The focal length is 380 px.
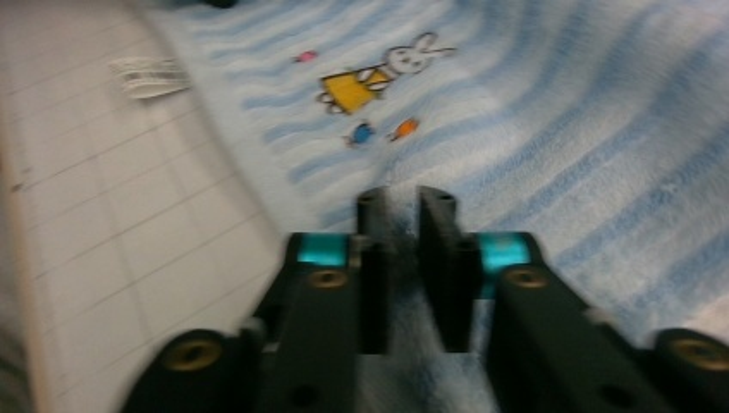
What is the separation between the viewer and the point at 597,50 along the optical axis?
0.14m

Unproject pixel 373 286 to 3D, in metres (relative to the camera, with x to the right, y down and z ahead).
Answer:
(0.002, 0.016, 0.074)

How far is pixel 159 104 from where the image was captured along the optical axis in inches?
5.90

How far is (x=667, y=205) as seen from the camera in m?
0.11

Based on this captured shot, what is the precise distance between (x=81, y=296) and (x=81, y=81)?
102mm

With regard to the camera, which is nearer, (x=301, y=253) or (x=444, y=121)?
(x=301, y=253)

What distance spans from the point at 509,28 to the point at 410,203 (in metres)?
0.10

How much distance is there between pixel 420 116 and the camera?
134 mm

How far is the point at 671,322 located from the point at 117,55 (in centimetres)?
22.4

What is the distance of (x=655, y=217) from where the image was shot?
0.364 ft

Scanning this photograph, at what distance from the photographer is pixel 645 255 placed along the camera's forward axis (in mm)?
105

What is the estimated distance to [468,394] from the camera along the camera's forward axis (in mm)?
76

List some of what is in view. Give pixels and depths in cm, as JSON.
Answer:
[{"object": "towel", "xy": [557, 129], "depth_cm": 12.8}]

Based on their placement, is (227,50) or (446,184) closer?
(446,184)

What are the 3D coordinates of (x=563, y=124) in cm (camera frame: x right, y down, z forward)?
(6.9, -2.8, 12.9)

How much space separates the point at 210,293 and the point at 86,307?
0.120 feet

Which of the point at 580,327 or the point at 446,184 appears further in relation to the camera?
the point at 446,184

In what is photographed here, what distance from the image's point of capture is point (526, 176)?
0.12 metres
